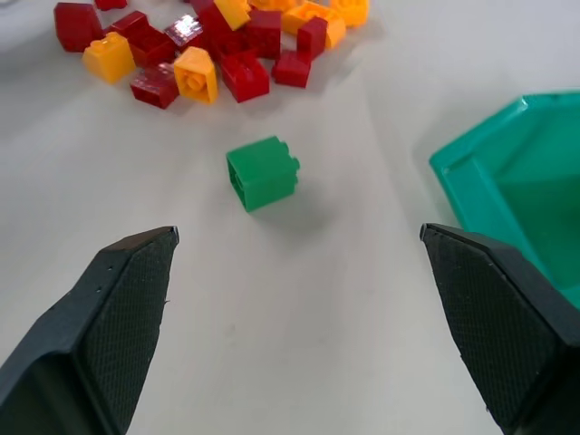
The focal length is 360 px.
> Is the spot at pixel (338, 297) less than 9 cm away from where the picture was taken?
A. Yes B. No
B.
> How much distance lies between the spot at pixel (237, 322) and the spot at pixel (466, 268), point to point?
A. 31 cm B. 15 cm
B.
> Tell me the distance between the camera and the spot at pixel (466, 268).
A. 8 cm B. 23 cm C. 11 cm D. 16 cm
A.
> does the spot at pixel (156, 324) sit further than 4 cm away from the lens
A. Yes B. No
A.
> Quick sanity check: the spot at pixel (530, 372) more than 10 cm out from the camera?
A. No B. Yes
A.
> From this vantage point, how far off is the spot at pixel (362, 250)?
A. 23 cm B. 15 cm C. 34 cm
A.
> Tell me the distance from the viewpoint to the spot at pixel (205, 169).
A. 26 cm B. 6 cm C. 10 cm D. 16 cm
A.
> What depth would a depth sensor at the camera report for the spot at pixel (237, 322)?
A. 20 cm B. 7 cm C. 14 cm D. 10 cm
A.
